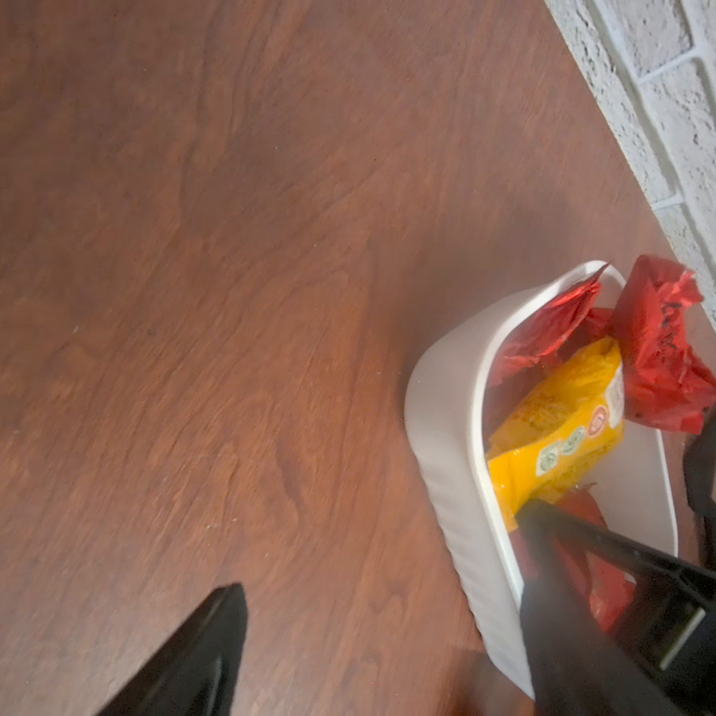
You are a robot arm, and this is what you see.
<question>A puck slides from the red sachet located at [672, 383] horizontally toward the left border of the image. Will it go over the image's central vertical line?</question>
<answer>Yes</answer>
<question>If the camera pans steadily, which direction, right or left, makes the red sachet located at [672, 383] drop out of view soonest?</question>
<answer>Left</answer>
